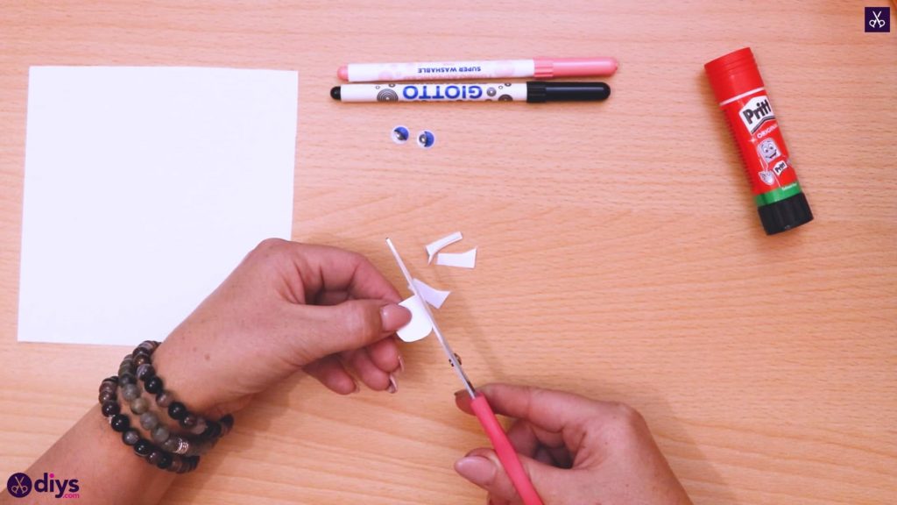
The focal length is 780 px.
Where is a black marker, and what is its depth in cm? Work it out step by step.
Position in the image: (473, 92)
Endpoints: (330, 92), (610, 92)
Size in the image = 610 − 330 = 280 px
True size ≈ 14.3 cm
Depth = focal length × true size ÷ size in the image = 780 × 14.3 ÷ 280 = 39.8 cm
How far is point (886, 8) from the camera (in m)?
0.396
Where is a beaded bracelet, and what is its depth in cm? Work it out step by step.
Position in the image: (169, 401)
Endpoints: (125, 356), (215, 442)
Size in the image = √((215 − 125)² + (442 − 356)²) = 124 px
True size ≈ 5.8 cm
Depth = focal length × true size ÷ size in the image = 780 × 5.8 ÷ 124 = 36.5 cm
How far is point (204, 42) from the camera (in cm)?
40.7
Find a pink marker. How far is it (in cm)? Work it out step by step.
Position in the image: (479, 68)
Endpoints: (336, 74), (617, 66)
Size in the image = √((617 − 336)² + (74 − 66)²) = 281 px
True size ≈ 14.3 cm
Depth = focal length × true size ÷ size in the image = 780 × 14.3 ÷ 281 = 39.7 cm
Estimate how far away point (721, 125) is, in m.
0.396
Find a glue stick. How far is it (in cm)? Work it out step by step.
Position in the image: (758, 141)
Endpoints: (725, 55), (790, 227)
Size in the image = √((790 − 725)² + (227 − 55)²) = 184 px
True size ≈ 9.1 cm
Depth = focal length × true size ÷ size in the image = 780 × 9.1 ÷ 184 = 38.6 cm
